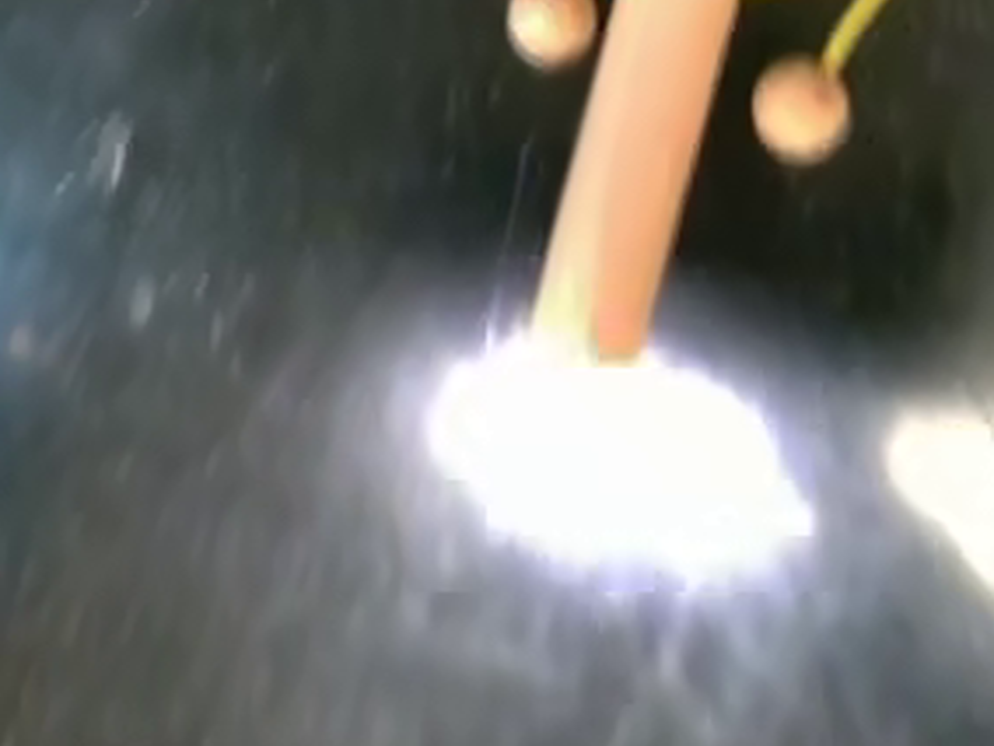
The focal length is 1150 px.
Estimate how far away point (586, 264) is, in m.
0.141
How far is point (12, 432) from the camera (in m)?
0.175
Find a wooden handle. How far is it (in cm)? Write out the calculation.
Position in the image: (652, 75)
Endpoints: (585, 121), (693, 150)
Size in the image = sqrt((693 - 585)**2 + (150 - 121)**2) = 112 px
Real size ~ 1.3 cm
Depth = focal length * real size / size in the image = 1150 * 1.3 / 112 = 13.3 cm
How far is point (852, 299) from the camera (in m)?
0.152
